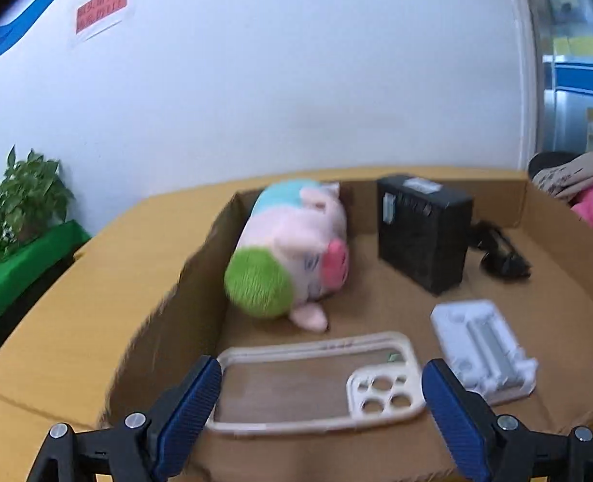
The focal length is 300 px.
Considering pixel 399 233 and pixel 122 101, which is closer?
pixel 399 233

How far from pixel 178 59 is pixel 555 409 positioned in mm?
1030

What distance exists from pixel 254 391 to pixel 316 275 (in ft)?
0.345

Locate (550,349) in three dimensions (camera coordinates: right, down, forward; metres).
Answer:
(0.220, 0.088, 0.172)

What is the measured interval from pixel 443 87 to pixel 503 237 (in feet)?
2.155

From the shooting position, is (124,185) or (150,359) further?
(124,185)

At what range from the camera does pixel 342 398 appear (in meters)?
0.178

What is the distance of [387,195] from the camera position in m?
0.291

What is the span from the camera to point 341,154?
2.742ft

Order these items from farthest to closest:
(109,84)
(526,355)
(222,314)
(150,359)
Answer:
(109,84)
(222,314)
(526,355)
(150,359)

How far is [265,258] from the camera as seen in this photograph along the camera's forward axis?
0.736ft

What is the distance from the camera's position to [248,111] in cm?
78.2

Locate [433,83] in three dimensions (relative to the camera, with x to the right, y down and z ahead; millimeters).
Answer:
(389, -484, 722)

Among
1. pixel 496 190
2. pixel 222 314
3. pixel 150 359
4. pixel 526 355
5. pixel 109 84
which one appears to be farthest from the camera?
pixel 109 84

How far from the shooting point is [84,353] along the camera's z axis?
0.251 meters

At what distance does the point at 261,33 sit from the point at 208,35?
0.503 feet

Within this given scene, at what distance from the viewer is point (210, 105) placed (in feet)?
2.530

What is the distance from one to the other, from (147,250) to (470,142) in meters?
0.936

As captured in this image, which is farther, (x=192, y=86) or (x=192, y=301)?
(x=192, y=86)

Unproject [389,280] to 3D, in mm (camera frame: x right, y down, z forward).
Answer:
(99, 41, 301)

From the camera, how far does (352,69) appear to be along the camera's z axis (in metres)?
0.723

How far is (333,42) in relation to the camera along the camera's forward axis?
0.690 m

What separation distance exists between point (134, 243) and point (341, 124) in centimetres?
61.8
